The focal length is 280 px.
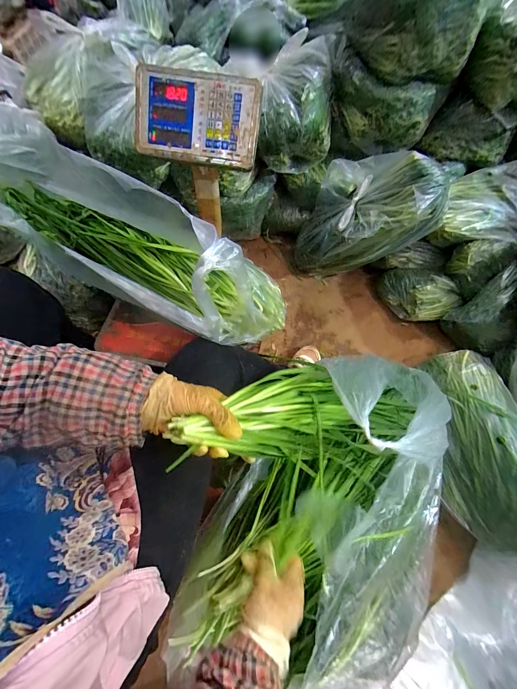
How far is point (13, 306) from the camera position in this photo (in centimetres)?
51.0

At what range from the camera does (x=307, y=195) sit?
0.968 metres

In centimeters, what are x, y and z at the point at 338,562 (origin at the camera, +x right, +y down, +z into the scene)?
(9.9, 27.1, 35.4)

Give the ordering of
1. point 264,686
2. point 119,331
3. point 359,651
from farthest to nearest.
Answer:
point 119,331
point 359,651
point 264,686

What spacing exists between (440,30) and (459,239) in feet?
1.517

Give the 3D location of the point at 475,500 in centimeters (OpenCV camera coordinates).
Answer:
(46.6, 33.6, 61.2)

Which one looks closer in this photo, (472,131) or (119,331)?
(119,331)

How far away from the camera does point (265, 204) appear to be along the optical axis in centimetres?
94.3

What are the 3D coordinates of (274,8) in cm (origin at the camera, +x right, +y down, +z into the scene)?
(6.2, -134.8, 114.2)

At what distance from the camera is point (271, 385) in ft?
1.248

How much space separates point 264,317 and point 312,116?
68.3cm

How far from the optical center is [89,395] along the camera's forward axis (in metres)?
0.285

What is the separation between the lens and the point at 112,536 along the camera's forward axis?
264 millimetres

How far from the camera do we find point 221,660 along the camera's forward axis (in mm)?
270

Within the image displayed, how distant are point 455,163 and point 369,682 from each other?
118.1 cm

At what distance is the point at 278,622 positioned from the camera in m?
0.301

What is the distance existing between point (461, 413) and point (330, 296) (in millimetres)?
498

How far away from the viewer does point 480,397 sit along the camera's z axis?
0.665m

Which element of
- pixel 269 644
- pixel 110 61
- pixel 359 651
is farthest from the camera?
pixel 110 61

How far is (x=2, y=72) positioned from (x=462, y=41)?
198.8 centimetres

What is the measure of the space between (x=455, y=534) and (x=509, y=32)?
1.115m

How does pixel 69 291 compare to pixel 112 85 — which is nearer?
pixel 69 291

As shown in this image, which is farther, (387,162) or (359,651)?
(387,162)
